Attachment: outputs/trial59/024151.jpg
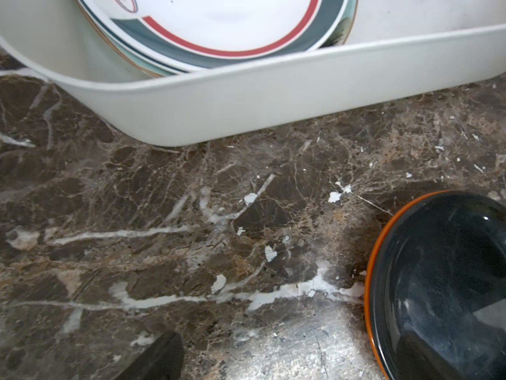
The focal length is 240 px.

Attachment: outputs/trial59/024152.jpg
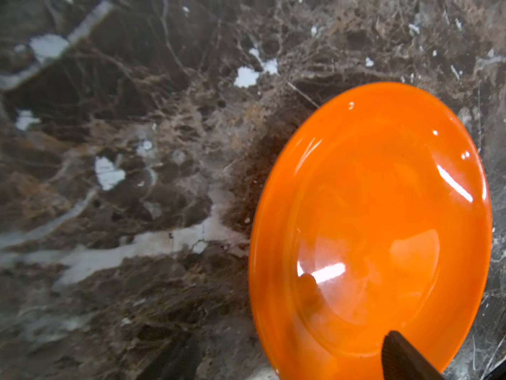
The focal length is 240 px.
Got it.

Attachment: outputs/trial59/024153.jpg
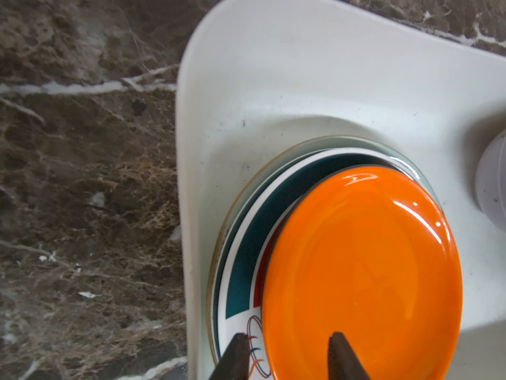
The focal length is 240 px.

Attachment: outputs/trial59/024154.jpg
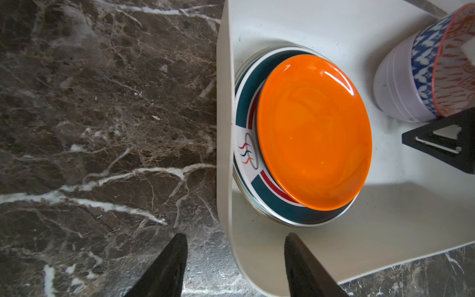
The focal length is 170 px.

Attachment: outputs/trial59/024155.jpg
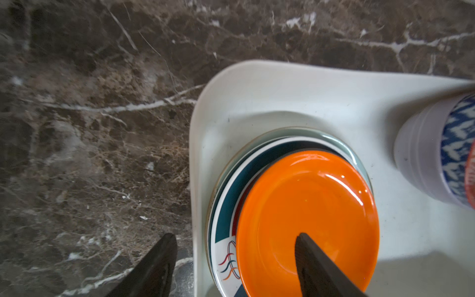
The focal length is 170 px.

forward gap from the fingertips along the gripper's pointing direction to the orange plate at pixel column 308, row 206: 0.066 metres
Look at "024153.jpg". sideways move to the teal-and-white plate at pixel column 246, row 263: left: 0.022 metres
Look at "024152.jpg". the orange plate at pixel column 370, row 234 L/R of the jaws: right
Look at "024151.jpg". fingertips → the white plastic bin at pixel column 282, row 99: 0.117 metres
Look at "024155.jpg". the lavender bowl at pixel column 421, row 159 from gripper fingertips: 0.225 metres
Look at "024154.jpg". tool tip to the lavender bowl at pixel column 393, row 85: 0.284 metres
